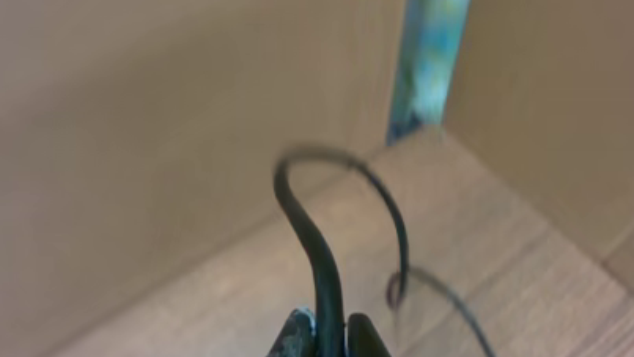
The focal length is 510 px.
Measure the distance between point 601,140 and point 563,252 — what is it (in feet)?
0.424

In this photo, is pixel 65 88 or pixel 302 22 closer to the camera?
pixel 65 88

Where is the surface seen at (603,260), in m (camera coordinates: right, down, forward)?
(0.261, 0.074, 0.454)

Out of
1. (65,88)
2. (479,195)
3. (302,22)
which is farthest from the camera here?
(479,195)

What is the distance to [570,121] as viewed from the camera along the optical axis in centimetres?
40.3

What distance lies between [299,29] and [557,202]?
290mm

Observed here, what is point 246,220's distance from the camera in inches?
18.85

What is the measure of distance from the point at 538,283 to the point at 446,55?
23.0cm

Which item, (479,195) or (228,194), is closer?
(228,194)

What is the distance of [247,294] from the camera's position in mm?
463

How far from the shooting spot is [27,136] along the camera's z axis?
28.8 centimetres

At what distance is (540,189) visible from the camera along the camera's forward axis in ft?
1.562

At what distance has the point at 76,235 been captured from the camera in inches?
14.23

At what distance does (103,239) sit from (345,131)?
0.741ft

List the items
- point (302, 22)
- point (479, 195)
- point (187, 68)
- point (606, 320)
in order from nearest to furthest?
1. point (187, 68)
2. point (302, 22)
3. point (606, 320)
4. point (479, 195)

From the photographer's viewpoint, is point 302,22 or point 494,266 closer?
point 302,22

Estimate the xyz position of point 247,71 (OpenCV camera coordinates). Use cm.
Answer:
(-4.8, -7.5, 35.4)

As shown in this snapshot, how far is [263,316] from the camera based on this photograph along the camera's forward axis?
1.478ft

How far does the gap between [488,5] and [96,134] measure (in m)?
0.316

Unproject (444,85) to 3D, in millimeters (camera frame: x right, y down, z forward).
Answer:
(132, -96, 518)

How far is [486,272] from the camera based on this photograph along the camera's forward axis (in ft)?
1.515

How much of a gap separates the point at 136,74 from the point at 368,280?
0.271 m

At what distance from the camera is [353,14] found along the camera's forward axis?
1.247 ft
